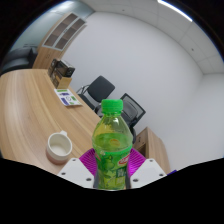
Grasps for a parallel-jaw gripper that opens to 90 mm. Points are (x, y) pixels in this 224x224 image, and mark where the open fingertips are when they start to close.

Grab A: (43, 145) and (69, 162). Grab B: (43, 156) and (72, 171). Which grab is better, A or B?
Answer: A

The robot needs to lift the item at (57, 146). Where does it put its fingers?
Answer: [[46, 142], [72, 156]]

